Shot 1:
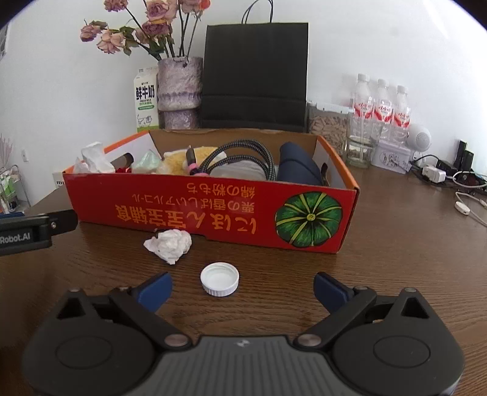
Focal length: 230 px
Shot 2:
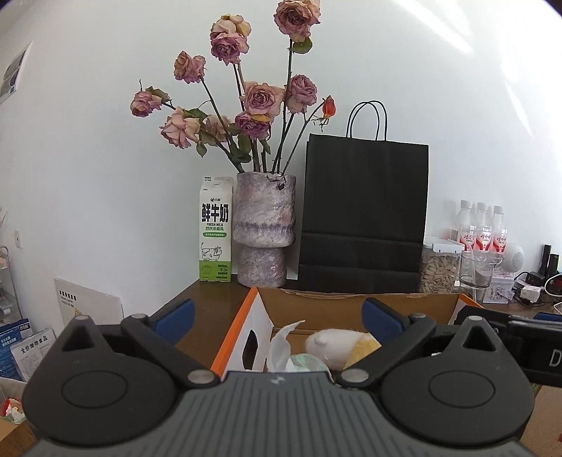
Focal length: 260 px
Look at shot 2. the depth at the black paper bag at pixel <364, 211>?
Its depth is about 0.505 m.
